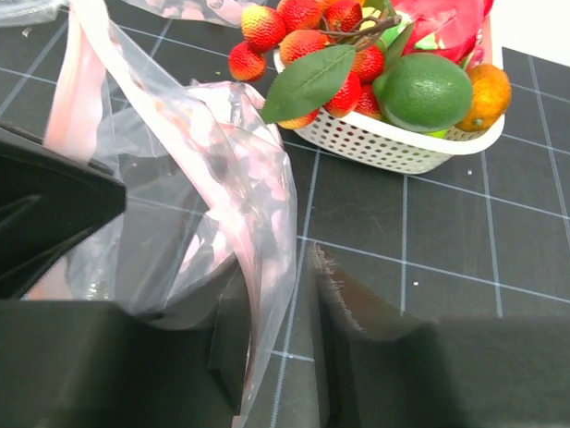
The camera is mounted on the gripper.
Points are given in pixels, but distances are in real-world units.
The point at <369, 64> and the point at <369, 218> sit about 0.149 meters from each other.
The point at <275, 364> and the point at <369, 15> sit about 0.325 meters from each other.
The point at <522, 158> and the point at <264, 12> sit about 0.372 meters from each other.
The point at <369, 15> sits 0.336 meters from the camera.
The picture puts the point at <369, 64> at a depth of 0.321 meters.
